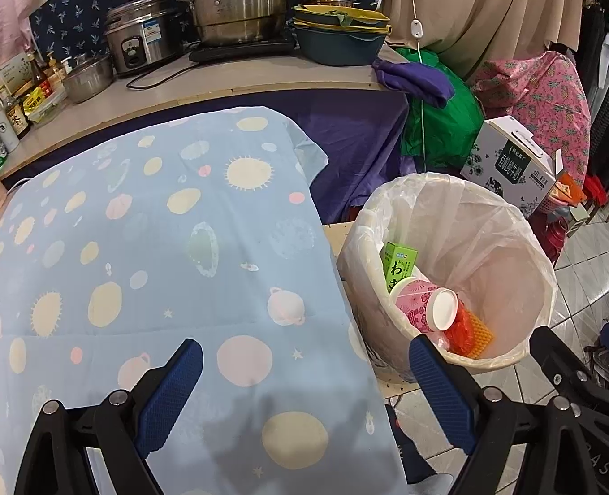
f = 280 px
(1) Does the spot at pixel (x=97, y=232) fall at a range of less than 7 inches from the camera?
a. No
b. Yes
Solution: a
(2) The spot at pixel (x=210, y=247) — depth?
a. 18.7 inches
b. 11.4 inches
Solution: b
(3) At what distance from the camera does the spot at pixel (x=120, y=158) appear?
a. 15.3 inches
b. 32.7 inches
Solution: a
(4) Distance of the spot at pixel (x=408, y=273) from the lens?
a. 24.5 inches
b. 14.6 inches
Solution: b
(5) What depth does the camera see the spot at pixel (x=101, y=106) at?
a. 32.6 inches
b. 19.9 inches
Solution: b
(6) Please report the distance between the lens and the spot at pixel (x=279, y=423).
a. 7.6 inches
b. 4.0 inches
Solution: a
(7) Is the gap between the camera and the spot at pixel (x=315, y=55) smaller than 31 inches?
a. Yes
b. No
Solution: a
